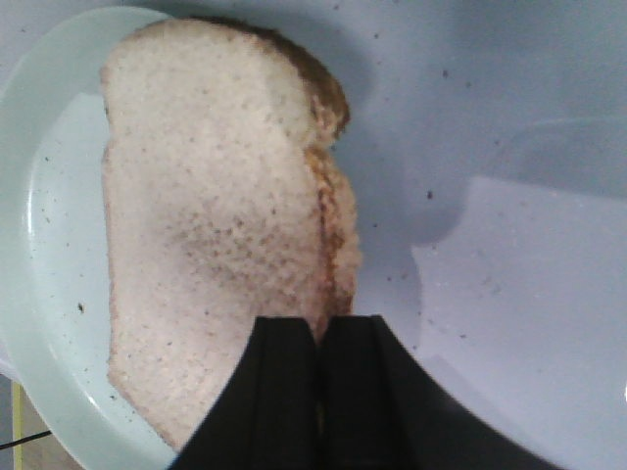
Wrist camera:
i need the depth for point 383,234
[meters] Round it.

0.15 metres.

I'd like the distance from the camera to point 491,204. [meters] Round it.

0.14 metres.

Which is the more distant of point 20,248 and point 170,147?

Point 20,248.

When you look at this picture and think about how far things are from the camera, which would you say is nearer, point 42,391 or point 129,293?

Point 129,293.

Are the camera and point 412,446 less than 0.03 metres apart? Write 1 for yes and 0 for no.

0

